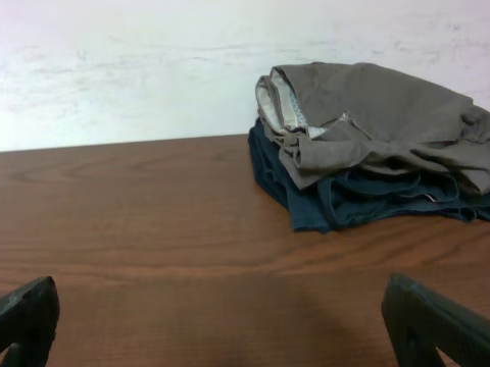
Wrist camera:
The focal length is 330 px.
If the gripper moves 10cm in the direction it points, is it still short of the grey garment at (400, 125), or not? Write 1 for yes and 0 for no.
1
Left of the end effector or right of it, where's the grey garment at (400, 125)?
right
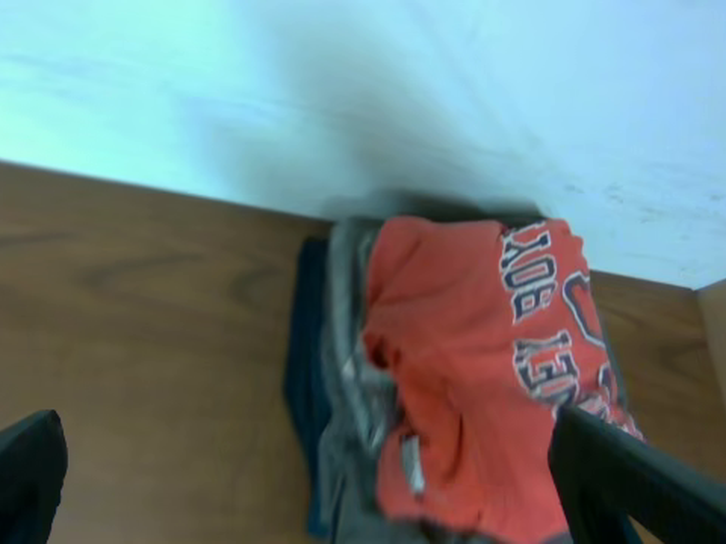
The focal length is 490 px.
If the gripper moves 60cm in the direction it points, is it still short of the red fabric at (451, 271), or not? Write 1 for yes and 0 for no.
0
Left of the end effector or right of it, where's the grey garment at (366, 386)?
right
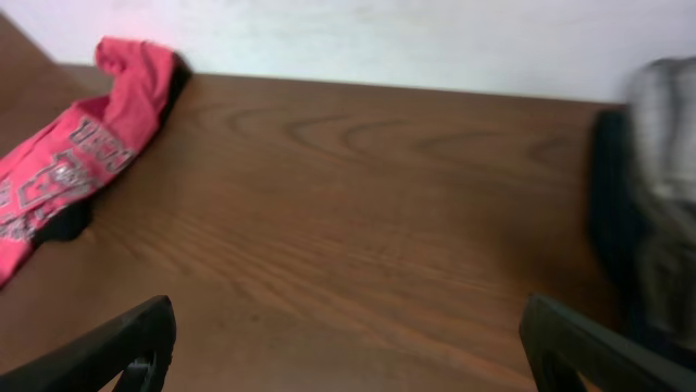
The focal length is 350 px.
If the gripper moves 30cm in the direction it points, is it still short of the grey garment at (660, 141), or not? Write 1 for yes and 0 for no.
0
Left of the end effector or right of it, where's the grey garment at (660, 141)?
right
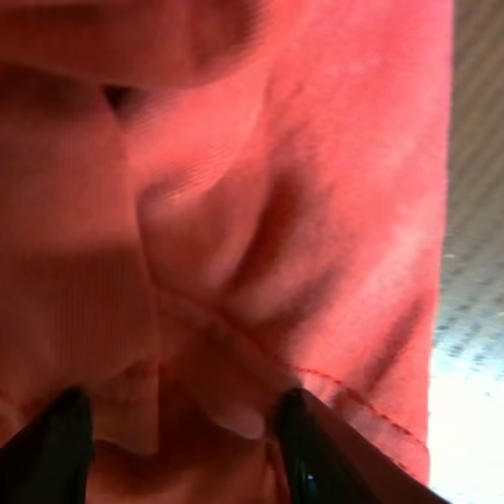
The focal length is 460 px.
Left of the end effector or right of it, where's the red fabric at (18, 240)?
left
